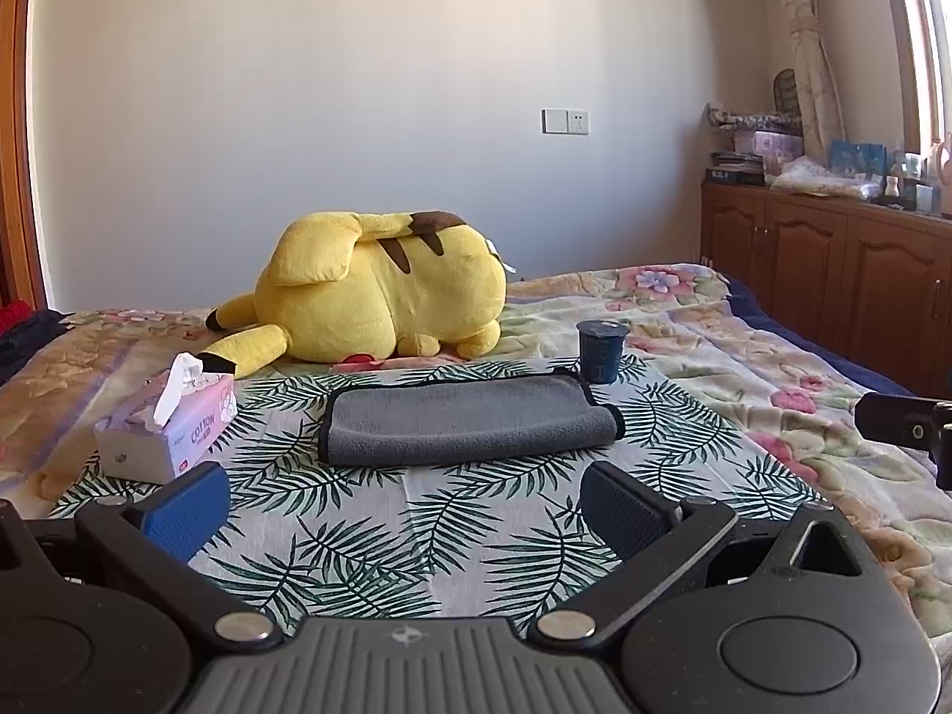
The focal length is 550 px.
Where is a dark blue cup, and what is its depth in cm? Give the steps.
Position in the image: (602, 349)
Edge pixels: (602, 320), (602, 384)
Apparent size = 384 - 320 = 64 px
True size: about 8.0 cm
Distance from the camera = focal length * true size / apparent size = 550 * 8.0 / 64 = 68.8 cm
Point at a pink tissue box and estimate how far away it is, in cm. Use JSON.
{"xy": [165, 430], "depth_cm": 44.1}
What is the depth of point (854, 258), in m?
1.104
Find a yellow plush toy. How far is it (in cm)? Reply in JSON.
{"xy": [382, 293], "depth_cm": 80.4}
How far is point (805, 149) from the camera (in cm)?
147.4
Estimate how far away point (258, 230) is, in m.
1.756
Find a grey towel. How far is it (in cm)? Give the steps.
Position in the image: (467, 422)
Edge pixels: (319, 434), (617, 407)
Apparent size = sqrt((617 - 319)^2 + (434 - 407)^2) = 299 px
True size: about 29.5 cm
Distance from the camera = focal length * true size / apparent size = 550 * 29.5 / 299 = 54.3 cm
